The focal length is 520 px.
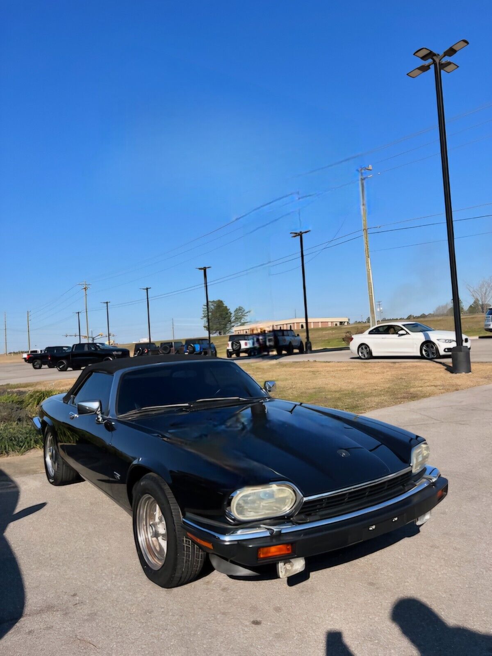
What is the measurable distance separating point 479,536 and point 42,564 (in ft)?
10.1

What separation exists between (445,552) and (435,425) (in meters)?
4.36

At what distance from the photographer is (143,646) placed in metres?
2.60

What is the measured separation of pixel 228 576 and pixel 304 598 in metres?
0.51

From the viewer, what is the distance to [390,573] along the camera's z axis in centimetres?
322

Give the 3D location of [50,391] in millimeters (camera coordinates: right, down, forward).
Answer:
(-4348, 1410, 11578)

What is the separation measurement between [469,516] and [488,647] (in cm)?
174

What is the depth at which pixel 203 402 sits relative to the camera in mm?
4242

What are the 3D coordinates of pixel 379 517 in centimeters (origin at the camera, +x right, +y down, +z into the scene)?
(75, 106, 291)

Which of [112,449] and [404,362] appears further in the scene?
[404,362]

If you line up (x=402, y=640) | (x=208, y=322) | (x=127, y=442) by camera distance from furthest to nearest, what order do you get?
(x=208, y=322)
(x=127, y=442)
(x=402, y=640)

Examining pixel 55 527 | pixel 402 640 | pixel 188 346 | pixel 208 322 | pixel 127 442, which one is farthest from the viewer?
pixel 208 322

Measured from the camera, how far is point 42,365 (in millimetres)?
38156

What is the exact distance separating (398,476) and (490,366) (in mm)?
12249

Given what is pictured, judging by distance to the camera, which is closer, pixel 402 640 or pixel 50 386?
pixel 402 640

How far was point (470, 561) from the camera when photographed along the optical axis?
3348mm

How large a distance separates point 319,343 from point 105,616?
48.3 meters

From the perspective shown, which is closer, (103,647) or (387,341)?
(103,647)

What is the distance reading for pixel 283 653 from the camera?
2.47 metres

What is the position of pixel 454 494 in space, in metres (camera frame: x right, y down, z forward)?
(1.84, 1.47, 4.61)

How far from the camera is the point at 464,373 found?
13.0 meters

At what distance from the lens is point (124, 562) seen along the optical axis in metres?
3.61

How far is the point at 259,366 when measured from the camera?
71.3ft
